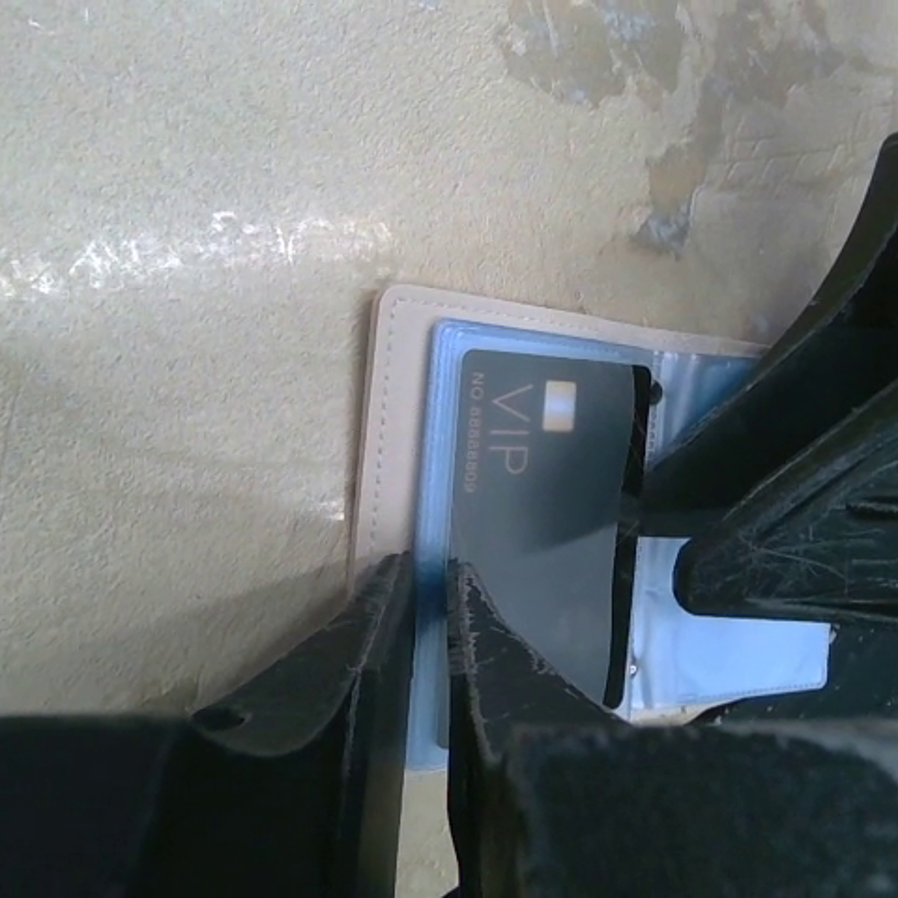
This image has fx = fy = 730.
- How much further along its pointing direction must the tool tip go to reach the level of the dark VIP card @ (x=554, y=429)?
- 3.1 cm
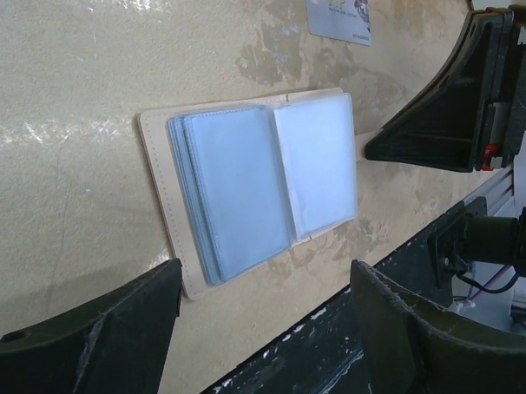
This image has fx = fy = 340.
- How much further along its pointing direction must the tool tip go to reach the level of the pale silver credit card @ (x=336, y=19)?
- 21.3 cm
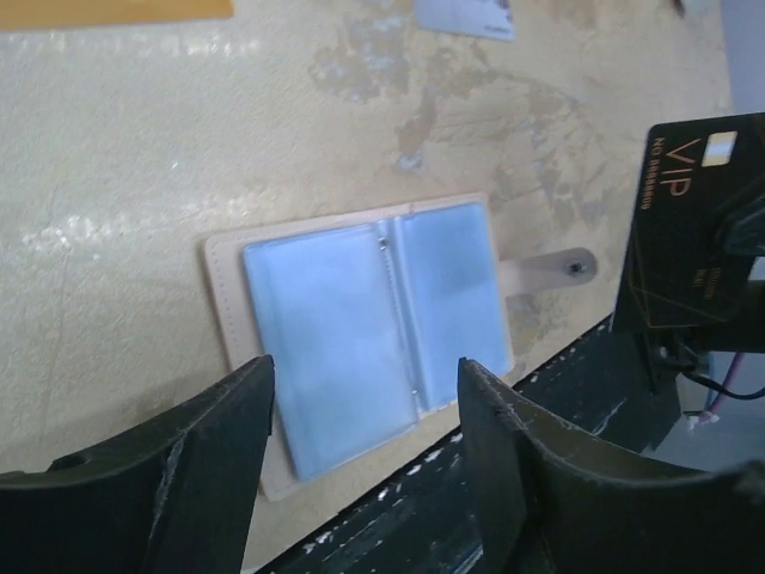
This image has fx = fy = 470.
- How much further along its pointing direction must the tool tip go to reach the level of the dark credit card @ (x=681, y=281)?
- 4.1 cm
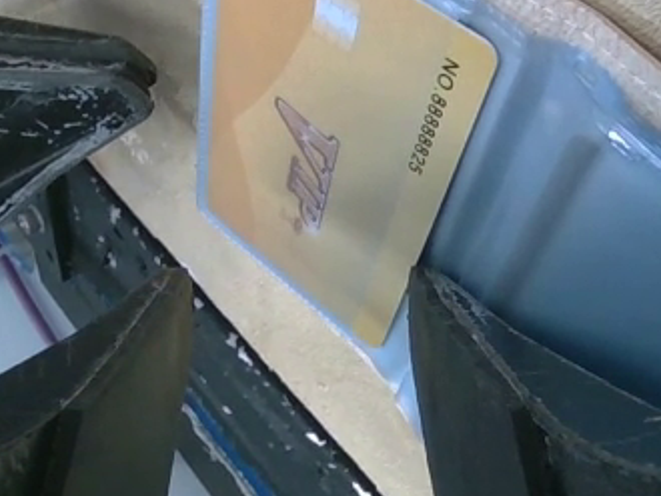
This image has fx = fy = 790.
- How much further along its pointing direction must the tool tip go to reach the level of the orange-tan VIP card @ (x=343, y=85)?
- 1.8 cm
